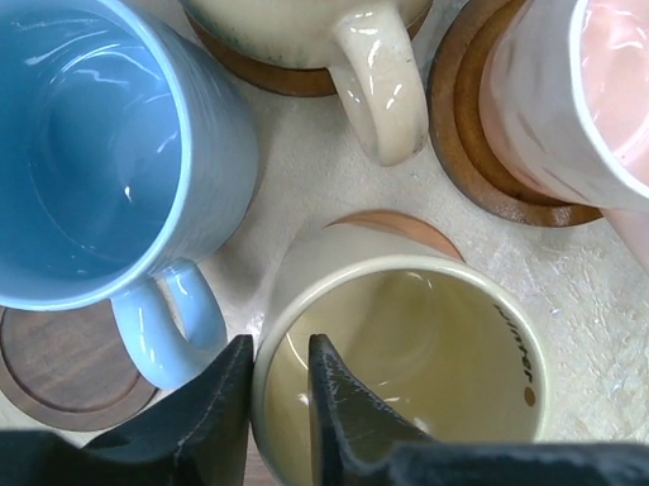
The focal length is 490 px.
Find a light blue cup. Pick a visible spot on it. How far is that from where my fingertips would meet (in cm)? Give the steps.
Where the fingertips would meet: at (281, 345), depth ~ 14.8 cm
Light blue cup: at (79, 144), depth ~ 20.7 cm
Ahead = object depth - fingertip depth = 20.7 - 14.8 = 5.9 cm
Right of the fingertips ~ -8.9 cm
Down from the fingertips ~ -7.5 cm
Straight-line distance = sqrt(ahead**2 + right**2 + down**2) = sqrt(5.9**2 + (-8.9)**2 + (-7.5)**2) = 13.0 cm
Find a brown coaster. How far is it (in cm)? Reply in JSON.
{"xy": [472, 166], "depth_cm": 20.9}
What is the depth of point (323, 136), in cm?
21.9
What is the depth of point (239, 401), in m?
0.113
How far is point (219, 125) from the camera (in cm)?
15.1
